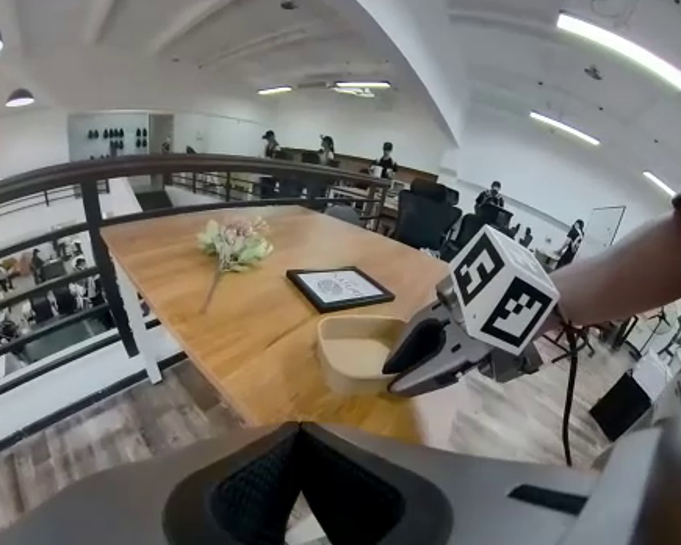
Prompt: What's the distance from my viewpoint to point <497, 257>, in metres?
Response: 0.18 metres

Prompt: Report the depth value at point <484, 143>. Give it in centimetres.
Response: 418 centimetres

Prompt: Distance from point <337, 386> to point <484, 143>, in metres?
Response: 5.53 metres

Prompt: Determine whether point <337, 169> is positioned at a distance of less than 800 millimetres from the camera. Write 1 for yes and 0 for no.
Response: 0

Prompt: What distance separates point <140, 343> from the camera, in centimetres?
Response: 71 centimetres

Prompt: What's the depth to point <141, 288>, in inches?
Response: 14 inches

